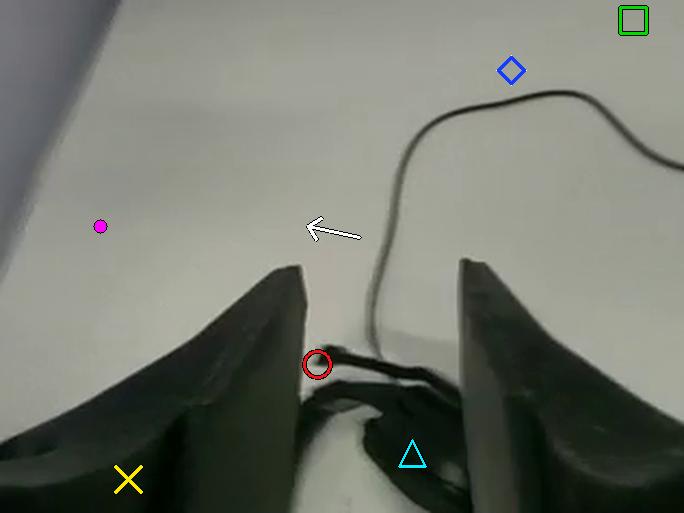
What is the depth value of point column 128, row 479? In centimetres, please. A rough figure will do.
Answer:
6
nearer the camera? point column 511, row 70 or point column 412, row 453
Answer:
point column 412, row 453
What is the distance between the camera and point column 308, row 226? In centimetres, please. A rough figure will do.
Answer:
60
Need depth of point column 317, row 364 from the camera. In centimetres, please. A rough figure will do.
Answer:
55
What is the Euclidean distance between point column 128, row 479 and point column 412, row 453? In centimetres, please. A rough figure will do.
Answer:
38
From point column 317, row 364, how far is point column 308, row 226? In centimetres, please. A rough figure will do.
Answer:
10
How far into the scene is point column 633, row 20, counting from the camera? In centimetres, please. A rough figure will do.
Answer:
51
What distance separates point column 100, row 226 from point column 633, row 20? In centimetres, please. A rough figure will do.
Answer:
46
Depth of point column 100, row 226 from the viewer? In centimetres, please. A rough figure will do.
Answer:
73
